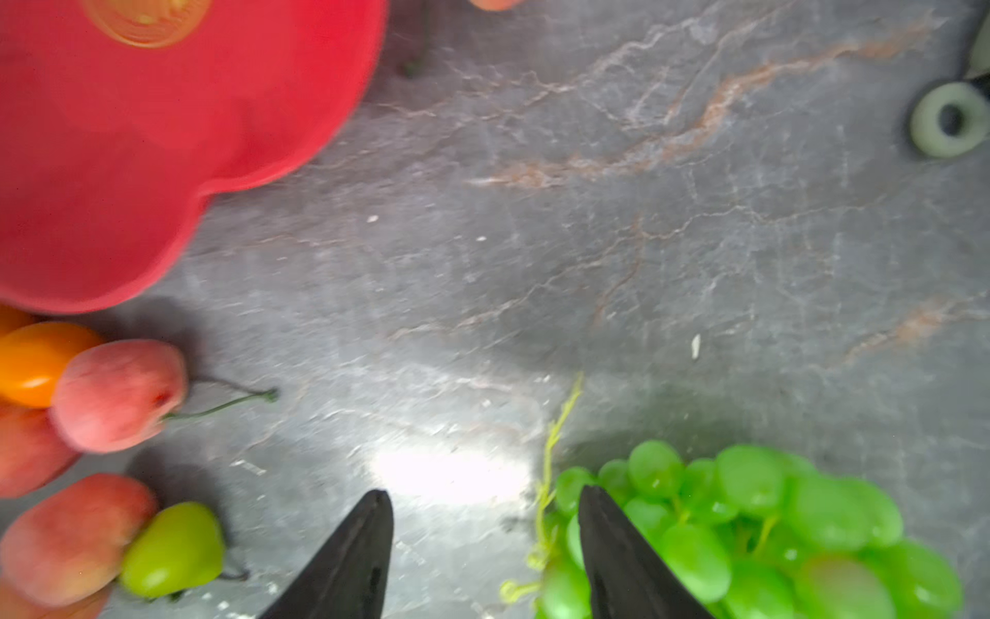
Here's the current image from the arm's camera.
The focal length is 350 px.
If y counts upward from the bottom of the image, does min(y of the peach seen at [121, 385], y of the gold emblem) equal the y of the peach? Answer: yes
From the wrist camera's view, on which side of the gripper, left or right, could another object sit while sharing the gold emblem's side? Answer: left
